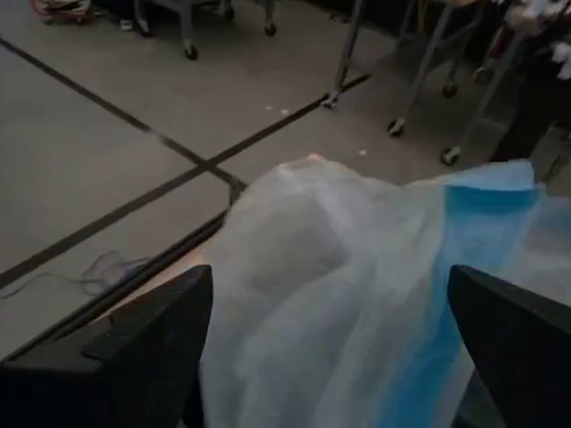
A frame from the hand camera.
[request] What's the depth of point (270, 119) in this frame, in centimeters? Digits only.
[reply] 286.3
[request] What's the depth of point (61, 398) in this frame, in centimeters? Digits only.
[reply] 4.9
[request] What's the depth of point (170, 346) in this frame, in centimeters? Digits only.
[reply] 8.0
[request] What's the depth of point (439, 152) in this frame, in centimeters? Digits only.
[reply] 284.8
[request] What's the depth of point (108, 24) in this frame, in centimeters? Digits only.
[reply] 372.8
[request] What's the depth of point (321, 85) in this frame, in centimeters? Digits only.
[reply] 344.9
